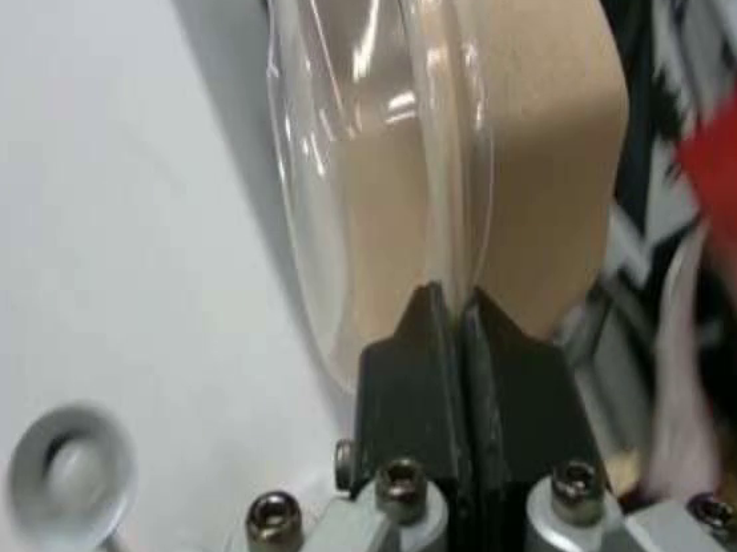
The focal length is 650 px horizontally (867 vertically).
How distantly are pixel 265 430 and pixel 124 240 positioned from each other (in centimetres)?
31.6

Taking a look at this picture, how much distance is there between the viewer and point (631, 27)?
4.094 ft

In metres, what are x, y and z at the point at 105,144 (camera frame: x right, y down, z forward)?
(-0.400, -0.150, 0.995)

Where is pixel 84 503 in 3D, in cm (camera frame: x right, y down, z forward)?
(-31.0, 18.7, 70.6)

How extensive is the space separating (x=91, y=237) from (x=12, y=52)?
0.870ft

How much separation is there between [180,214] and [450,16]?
86.8 cm

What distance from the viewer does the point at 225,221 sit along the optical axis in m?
0.92

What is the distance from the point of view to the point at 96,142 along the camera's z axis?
1.00 meters

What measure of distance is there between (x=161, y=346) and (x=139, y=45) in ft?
1.10

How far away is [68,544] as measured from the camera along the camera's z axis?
68.8 centimetres

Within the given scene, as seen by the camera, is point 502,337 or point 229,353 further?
point 229,353

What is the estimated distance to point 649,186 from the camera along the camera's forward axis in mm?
1222

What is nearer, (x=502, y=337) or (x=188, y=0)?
(x=502, y=337)

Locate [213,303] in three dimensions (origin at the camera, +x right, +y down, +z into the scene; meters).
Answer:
(-0.223, 0.030, 0.935)

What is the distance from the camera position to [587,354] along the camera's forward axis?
1921mm

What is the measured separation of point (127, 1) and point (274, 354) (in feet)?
1.49

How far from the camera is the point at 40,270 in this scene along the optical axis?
3.471ft

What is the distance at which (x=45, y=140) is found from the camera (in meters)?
1.04

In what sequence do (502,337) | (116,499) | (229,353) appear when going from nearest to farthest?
(502,337), (116,499), (229,353)

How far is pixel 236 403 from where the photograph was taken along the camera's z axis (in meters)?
0.93

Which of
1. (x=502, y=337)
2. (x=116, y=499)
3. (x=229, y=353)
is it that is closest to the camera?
(x=502, y=337)

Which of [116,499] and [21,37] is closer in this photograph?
[116,499]

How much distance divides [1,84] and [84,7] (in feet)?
0.62
